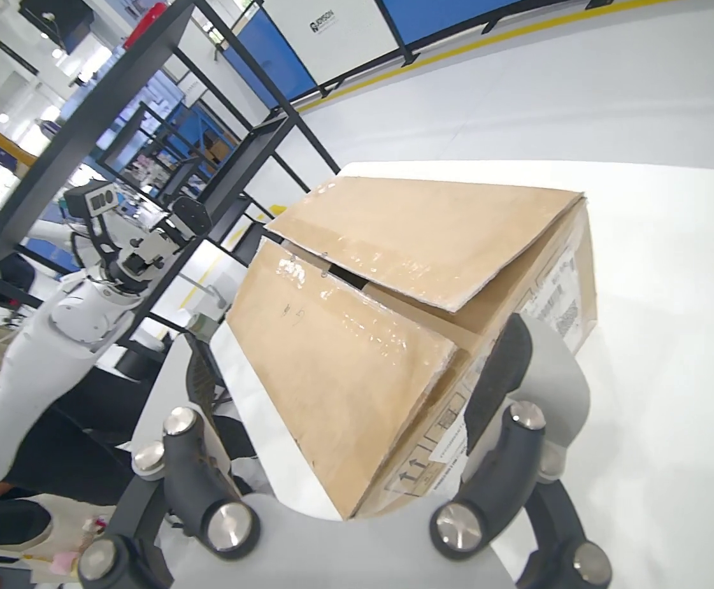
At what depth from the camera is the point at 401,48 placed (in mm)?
2560

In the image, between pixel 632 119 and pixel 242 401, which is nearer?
pixel 242 401

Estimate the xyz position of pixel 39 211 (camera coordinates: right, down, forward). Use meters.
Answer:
(-0.839, -0.218, 0.771)

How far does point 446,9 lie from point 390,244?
9.434 feet

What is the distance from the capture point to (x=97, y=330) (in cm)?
44.5

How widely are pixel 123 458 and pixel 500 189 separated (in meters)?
1.011

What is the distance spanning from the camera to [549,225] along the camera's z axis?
18.4cm

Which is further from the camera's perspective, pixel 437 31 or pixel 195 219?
pixel 437 31

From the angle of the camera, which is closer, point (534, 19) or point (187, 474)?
point (187, 474)

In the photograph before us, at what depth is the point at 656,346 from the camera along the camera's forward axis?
0.810 feet

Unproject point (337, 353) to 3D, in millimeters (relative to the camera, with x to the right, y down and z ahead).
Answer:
(-15, 45, 234)

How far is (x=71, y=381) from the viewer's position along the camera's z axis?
1.448ft

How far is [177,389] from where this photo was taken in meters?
0.089

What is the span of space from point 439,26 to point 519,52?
2.836ft

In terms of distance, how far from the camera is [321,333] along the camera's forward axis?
0.840 feet

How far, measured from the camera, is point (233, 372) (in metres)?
0.610

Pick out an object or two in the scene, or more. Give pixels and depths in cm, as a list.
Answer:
- box (406, 248): 23.8 cm

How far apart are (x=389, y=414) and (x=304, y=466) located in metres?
0.276
